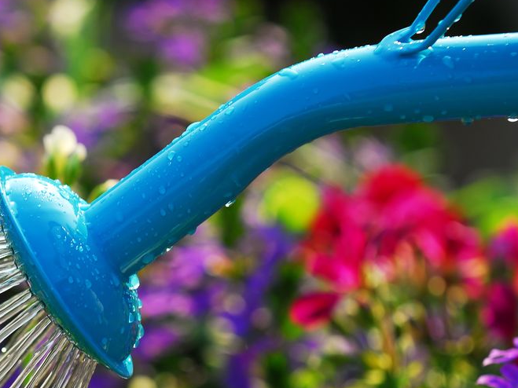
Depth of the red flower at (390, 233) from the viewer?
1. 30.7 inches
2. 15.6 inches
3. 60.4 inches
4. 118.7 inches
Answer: 1. 30.7 inches
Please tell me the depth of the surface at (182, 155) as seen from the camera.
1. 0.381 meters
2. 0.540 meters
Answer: 2. 0.540 meters
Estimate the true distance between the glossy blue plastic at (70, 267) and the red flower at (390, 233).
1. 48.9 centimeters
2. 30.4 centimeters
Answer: 2. 30.4 centimeters
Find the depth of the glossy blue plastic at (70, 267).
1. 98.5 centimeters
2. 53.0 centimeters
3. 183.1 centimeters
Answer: 2. 53.0 centimeters
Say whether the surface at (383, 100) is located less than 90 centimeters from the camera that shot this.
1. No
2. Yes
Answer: 2. Yes
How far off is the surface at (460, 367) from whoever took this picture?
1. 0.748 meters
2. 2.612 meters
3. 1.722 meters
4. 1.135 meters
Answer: 1. 0.748 meters
